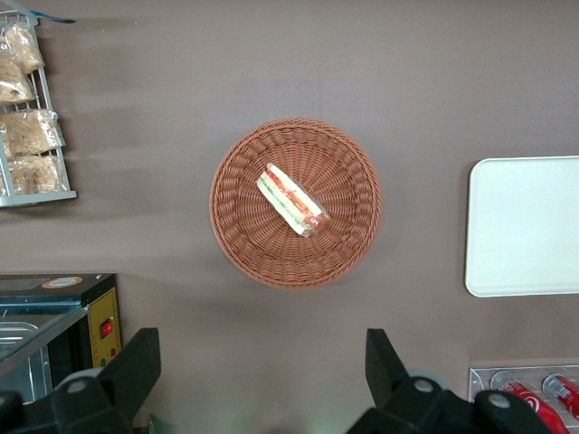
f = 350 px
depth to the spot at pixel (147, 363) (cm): 13.1
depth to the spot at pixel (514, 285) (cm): 65.0
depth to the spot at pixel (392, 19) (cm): 57.9
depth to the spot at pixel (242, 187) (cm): 59.7
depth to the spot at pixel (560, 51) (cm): 59.1
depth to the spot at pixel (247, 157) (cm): 57.8
